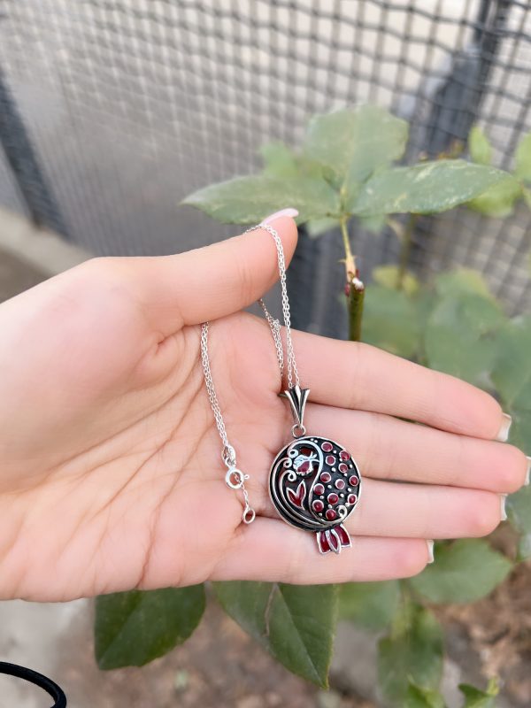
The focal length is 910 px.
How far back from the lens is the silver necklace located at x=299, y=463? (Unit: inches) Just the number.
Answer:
10.5
